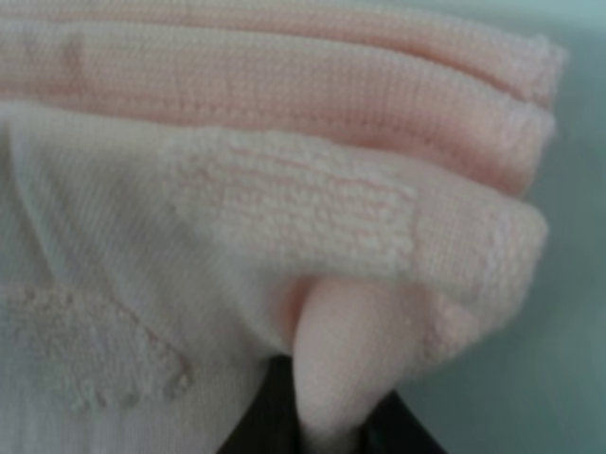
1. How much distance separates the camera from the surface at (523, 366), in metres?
Approximately 0.108 metres
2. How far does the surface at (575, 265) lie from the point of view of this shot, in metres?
Approximately 0.098 metres
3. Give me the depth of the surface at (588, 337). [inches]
Approximately 4.0 inches
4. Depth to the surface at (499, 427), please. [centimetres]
Approximately 11.4 centimetres
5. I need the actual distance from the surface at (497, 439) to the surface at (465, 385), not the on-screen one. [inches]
Approximately 0.5 inches
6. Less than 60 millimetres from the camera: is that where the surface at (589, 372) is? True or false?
False
